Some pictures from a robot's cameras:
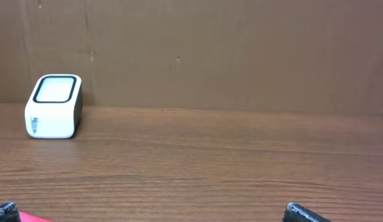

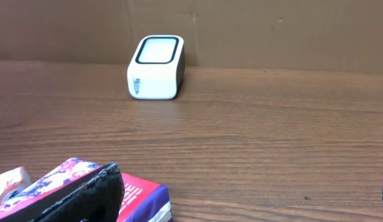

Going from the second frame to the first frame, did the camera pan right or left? right
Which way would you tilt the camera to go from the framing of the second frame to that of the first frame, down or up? up
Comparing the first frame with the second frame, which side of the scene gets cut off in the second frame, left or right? right
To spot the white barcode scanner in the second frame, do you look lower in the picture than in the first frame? no
